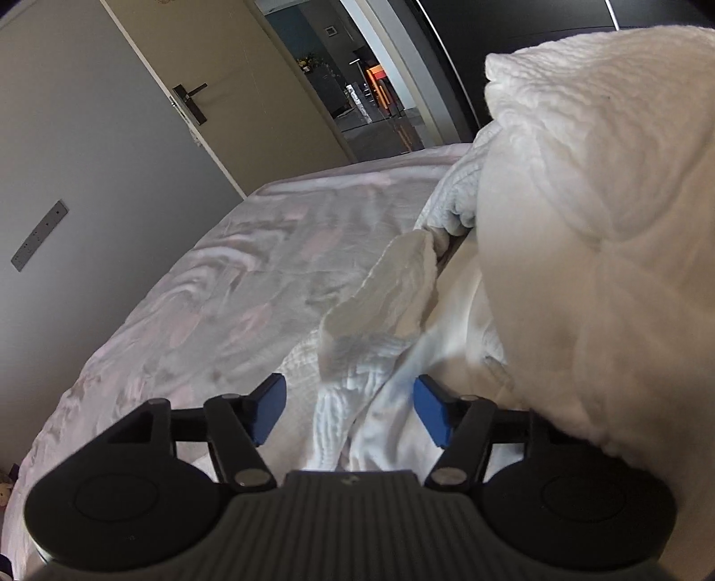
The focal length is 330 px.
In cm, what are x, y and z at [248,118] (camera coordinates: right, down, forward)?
(-55.7, -98.1, 154.2)

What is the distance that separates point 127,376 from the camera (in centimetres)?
54.5

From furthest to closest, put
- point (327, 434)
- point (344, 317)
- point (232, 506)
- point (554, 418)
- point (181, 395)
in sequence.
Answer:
point (181, 395) → point (327, 434) → point (344, 317) → point (554, 418) → point (232, 506)

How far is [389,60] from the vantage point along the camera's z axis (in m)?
2.32

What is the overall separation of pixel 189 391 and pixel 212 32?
6.233ft

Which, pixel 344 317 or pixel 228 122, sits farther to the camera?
pixel 228 122

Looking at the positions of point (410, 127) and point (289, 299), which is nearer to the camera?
point (289, 299)

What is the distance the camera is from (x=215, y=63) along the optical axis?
4.371 ft

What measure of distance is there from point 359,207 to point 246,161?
4.430 ft

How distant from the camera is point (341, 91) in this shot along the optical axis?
4565 millimetres

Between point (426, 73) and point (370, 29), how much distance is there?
1555 mm

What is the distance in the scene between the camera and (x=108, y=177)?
1.28m

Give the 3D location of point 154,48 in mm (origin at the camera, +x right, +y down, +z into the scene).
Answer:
(-993, -1272, 1088)

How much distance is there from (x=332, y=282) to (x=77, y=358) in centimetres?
174.4

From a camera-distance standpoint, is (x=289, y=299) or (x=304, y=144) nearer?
(x=289, y=299)

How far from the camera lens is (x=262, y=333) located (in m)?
0.39

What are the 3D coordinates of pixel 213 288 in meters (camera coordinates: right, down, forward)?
(-0.256, -0.023, 0.582)

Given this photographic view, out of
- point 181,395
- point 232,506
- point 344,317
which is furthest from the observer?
point 181,395

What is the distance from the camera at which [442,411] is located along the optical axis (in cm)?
10.4

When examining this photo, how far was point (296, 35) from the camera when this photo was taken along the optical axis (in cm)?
418.6

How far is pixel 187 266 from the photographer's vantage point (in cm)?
82.9

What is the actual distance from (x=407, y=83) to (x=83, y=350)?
2.12 metres

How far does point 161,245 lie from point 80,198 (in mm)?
539
